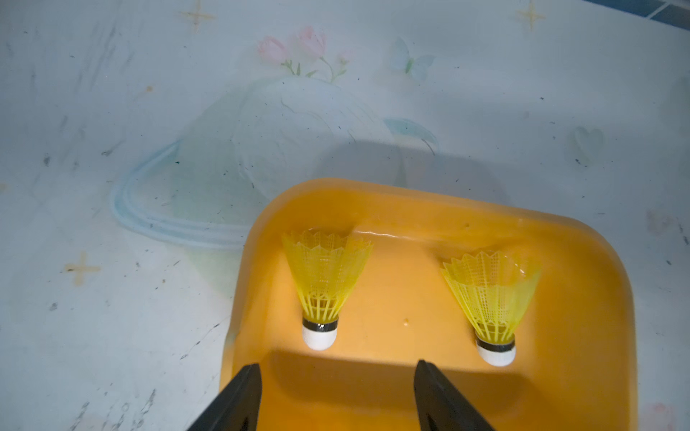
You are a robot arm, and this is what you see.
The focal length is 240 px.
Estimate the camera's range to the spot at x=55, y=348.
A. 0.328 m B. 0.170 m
B. 0.170 m
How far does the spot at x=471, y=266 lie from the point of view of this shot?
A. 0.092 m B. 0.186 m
B. 0.186 m
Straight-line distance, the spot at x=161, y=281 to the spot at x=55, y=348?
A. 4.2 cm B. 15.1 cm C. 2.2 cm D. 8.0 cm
D. 8.0 cm
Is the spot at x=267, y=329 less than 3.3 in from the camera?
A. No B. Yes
A. No
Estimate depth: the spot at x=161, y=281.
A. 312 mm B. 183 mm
B. 183 mm
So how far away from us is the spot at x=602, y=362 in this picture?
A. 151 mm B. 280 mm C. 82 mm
A. 151 mm
